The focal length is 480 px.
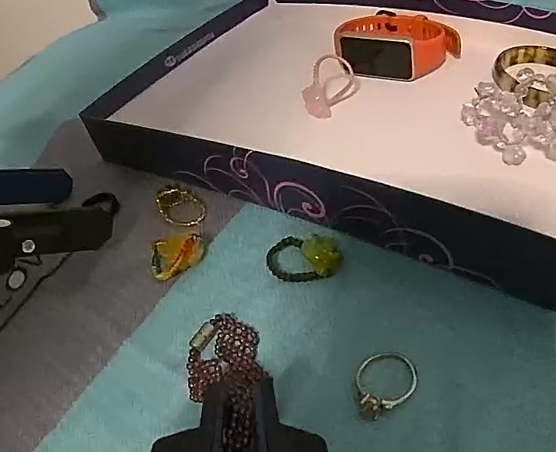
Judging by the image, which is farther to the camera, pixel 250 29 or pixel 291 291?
pixel 250 29

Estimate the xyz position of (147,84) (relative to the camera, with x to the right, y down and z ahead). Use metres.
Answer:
(-0.077, -0.087, 0.272)

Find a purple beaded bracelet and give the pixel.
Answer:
(224, 357)

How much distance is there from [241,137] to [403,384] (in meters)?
0.15

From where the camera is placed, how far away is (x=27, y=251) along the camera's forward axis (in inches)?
6.27

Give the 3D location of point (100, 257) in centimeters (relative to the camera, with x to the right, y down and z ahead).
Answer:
(-7.9, 1.3, 20.1)

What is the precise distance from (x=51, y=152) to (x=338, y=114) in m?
0.18

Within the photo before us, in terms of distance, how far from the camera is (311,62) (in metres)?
0.28

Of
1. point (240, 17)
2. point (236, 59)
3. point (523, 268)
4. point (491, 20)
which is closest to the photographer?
point (523, 268)

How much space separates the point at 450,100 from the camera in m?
0.23

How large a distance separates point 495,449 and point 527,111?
0.16 metres

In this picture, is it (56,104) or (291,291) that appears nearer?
(291,291)

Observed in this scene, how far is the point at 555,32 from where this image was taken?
0.23 meters

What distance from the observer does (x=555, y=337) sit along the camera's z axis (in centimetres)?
12.9

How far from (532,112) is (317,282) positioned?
0.14m

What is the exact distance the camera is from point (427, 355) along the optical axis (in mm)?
136

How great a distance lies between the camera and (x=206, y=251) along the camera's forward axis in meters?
0.19

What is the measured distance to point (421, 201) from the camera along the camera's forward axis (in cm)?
14.1
